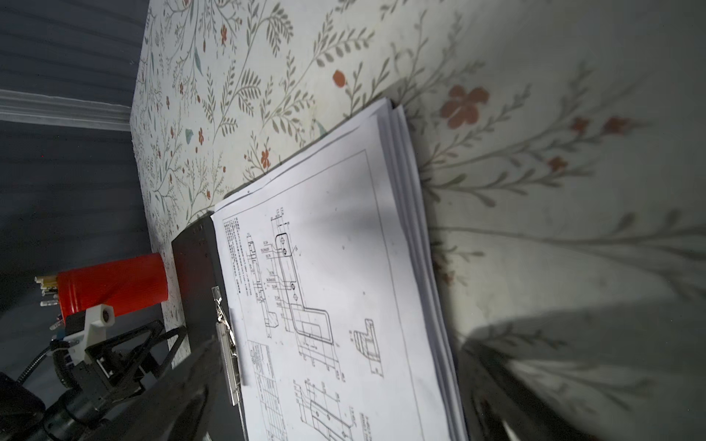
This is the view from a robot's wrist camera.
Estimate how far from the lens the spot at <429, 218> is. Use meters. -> 0.098 m
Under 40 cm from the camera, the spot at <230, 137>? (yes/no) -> yes
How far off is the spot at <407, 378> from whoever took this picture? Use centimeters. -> 10.8 cm
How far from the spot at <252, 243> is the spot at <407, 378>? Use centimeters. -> 14.1 cm
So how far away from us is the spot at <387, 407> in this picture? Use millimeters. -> 117 mm
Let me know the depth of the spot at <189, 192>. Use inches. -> 13.0 in
